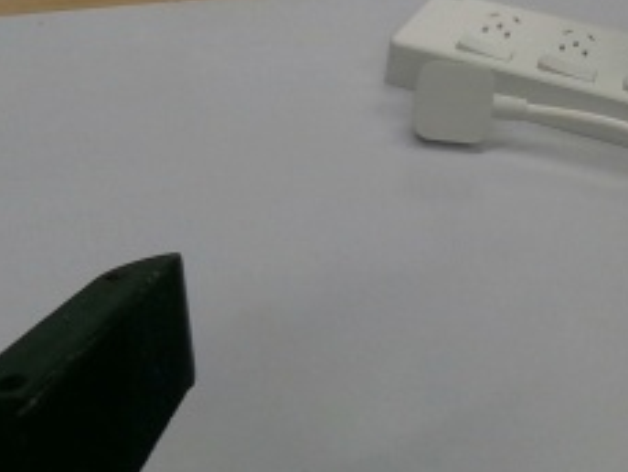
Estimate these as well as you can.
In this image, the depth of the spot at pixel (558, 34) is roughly 12.8 inches.
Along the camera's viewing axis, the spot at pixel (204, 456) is 6.7 inches out.
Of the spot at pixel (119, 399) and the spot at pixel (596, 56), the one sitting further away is the spot at pixel (596, 56).
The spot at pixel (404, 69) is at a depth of 12.6 inches.
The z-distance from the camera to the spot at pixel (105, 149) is 11.0 inches.
